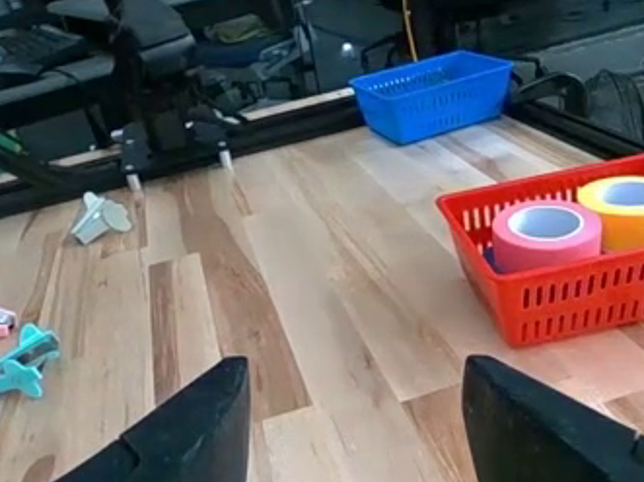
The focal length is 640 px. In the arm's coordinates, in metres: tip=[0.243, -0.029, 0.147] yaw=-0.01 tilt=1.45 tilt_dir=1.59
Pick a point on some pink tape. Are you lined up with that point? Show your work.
Pink tape: at (545, 230)
Going straight down, the gripper lands: below the picture
Gap right in the picture ≈ 0.111 m
Gap up in the picture ≈ 0.252 m
Picture right, in the arm's axes = (cos(yaw), sin(yaw)) = (cos(-0.01), sin(-0.01)) = (1.000, -0.010)
Picture up, in the arm's axes = (-sin(yaw), cos(yaw)) = (0.010, 1.000)
Move = gap right · picture right + gap up · picture up = 0.111 · (1.000, -0.010) + 0.252 · (0.010, 1.000) = (0.114, 0.251) m
Goal = tip + move = (0.243, -0.029) + (0.114, 0.251) = (0.357, 0.222) m
Distance to move = √(0.114² + 0.251²) = 0.276 m
Lined up (within 0.02 m)? 0.276 ≥ 0.02, so no
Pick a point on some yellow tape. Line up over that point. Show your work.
Yellow tape: at (637, 208)
Going straight down, the gripper lands: below the picture
Gap right in the picture ≈ 0.162 m
Gap up in the picture ≈ 0.250 m
Picture right, in the arm's axes = (cos(yaw), sin(yaw)) = (cos(-0.01), sin(-0.01)) = (1.000, -0.010)
Picture up, in the arm's axes = (-sin(yaw), cos(yaw)) = (0.010, 1.000)
Move = gap right · picture right + gap up · picture up = 0.162 · (1.000, -0.010) + 0.250 · (0.010, 1.000) = (0.165, 0.248) m
Goal = tip + move = (0.243, -0.029) + (0.165, 0.248) = (0.408, 0.219) m
Distance to move = √(0.165² + 0.248²) = 0.298 m
Already lined up (within 0.02 m)? 0.298 ≥ 0.02, so no
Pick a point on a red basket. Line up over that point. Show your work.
Red basket: at (606, 292)
Going straight down, the gripper lands: below the picture
Gap right in the picture ≈ 0.130 m
Gap up in the picture ≈ 0.211 m
Picture right, in the arm's axes = (cos(yaw), sin(yaw)) = (cos(-0.01), sin(-0.01)) = (1.000, -0.010)
Picture up, in the arm's axes = (-sin(yaw), cos(yaw)) = (0.010, 1.000)
Move = gap right · picture right + gap up · picture up = 0.130 · (1.000, -0.010) + 0.211 · (0.010, 1.000) = (0.132, 0.210) m
Goal = tip + move = (0.243, -0.029) + (0.132, 0.210) = (0.375, 0.181) m
Distance to move = √(0.132² + 0.210²) = 0.248 m
Already lined up (within 0.02 m)? 0.248 ≥ 0.02, so no
